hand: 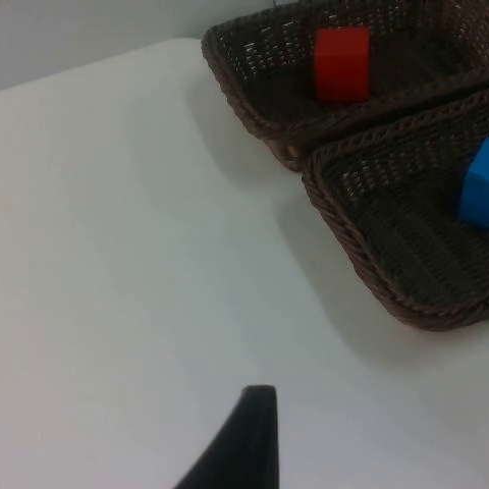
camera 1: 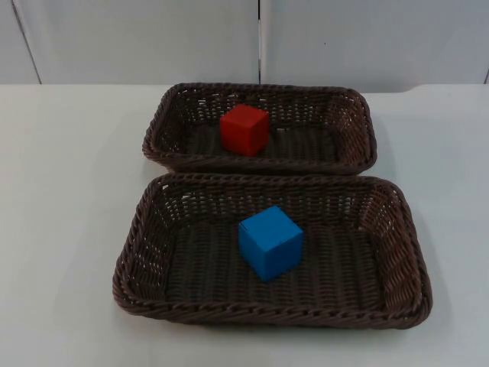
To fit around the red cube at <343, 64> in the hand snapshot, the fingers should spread 5.0 cm.
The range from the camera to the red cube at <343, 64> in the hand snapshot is 57.8 cm.
